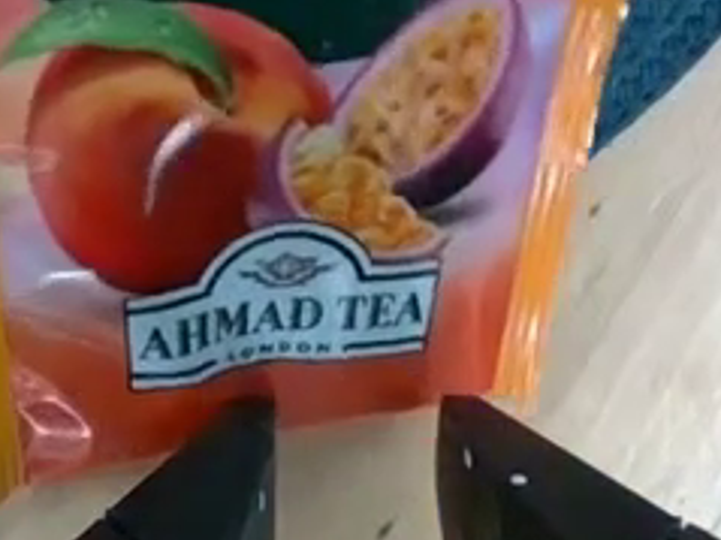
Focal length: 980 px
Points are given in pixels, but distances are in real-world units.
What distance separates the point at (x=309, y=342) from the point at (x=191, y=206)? 20 mm or so.
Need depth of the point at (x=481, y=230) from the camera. It's about 97 mm away.
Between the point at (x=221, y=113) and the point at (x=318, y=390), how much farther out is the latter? 20 mm behind.
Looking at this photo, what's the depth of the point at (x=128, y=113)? It's 77 mm away.
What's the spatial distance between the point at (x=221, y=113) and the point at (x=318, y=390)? ~33 mm
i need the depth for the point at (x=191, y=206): The camera is 84 mm from the point at (x=191, y=206).
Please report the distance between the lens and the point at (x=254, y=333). 93 mm, roughly.
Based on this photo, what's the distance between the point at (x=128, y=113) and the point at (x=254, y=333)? Close to 26 mm.
